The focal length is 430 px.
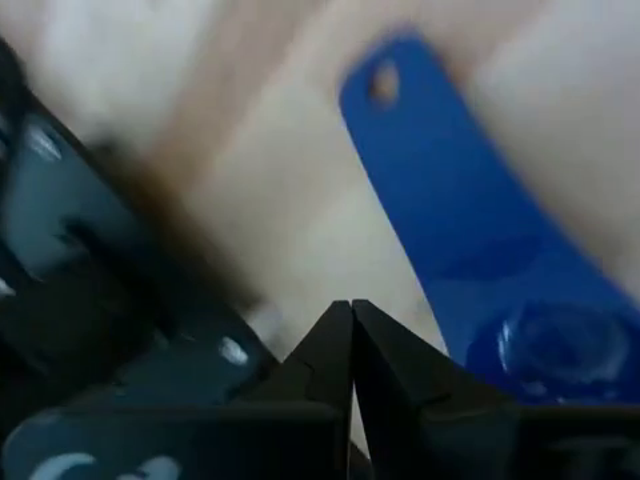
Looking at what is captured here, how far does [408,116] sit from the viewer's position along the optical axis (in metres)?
0.12

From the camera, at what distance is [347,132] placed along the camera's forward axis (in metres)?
0.14

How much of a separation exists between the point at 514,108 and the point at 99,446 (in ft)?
0.38

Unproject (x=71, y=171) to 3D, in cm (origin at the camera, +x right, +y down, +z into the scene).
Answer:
(-9.9, -2.7, 16.8)

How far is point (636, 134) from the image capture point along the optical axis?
105mm

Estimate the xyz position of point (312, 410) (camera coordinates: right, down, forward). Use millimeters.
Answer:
(-1, 14, 35)

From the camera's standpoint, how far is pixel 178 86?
155 millimetres

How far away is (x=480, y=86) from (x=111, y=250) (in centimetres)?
14.4

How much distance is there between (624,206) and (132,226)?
16.2 centimetres

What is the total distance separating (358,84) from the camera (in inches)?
4.95

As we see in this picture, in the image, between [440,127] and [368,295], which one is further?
[368,295]

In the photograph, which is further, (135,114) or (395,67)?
(135,114)

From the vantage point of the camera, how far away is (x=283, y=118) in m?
0.14

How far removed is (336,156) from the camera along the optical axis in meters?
0.14

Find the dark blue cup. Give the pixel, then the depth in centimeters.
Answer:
[518, 294], 12.0 centimeters

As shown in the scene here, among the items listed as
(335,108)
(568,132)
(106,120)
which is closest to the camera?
(568,132)

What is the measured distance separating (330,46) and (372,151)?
0.03 m

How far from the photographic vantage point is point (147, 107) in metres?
0.16
